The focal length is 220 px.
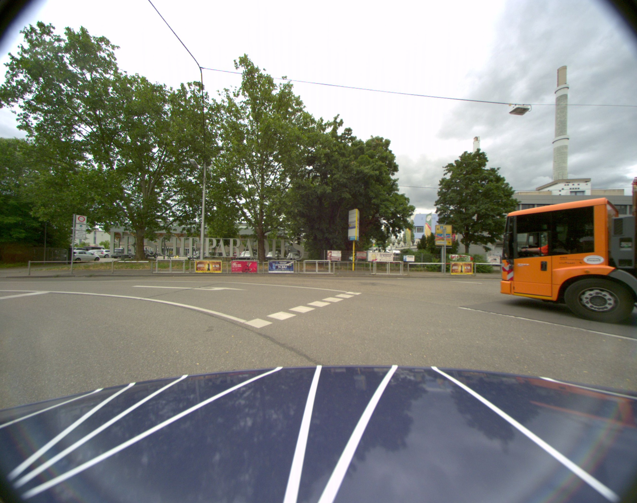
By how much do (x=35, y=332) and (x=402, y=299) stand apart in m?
9.23

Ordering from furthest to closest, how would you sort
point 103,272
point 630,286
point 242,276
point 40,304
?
1. point 103,272
2. point 242,276
3. point 40,304
4. point 630,286

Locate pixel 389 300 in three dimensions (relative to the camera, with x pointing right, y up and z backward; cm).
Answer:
(239, -157, -764)

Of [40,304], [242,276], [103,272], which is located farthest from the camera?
[103,272]

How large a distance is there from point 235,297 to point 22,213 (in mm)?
30338

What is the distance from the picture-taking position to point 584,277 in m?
5.25

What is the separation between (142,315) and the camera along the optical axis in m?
5.69

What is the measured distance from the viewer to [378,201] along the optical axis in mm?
17931

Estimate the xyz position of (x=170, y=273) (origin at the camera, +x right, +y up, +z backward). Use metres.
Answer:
(-10.54, -1.40, -15.75)

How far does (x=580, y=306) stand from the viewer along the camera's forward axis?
532 centimetres

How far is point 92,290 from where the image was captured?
9095 mm

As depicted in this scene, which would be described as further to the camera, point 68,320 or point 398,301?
point 398,301

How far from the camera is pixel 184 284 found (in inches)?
435

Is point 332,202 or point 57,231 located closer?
point 332,202

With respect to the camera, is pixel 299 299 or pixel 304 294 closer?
pixel 299 299

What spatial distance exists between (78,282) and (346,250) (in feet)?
61.1

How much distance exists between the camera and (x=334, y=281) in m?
13.0

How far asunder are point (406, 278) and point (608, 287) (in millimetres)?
9658

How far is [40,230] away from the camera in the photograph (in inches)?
1102

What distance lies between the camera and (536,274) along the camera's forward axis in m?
6.07

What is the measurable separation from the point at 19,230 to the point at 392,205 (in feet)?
115

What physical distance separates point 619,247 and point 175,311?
1074cm

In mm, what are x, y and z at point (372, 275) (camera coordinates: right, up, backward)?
(3755, -1524, -15815)
